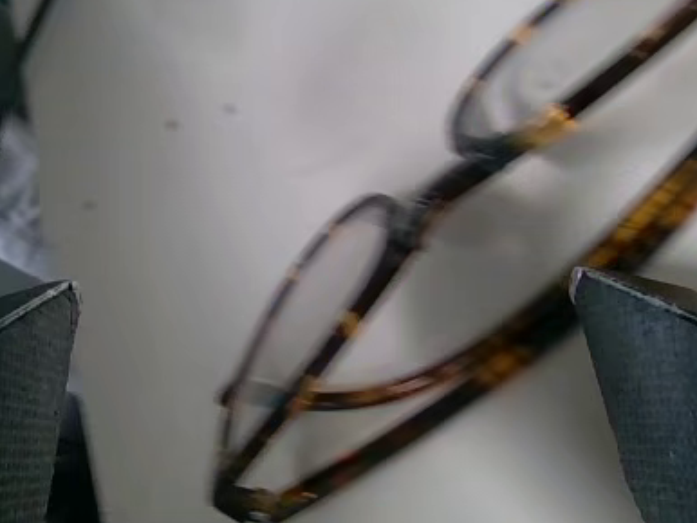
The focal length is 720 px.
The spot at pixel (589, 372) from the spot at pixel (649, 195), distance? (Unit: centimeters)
approx 2.9 centimeters

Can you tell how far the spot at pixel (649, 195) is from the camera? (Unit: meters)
Looks like 0.117 meters.

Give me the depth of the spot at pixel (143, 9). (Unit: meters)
The depth is 0.237 meters.

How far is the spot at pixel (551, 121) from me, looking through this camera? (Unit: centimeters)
I'd estimate 12.7 centimeters.

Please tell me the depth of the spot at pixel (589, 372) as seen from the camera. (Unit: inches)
It's 4.7 inches away.

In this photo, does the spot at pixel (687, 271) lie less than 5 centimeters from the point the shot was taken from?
nope

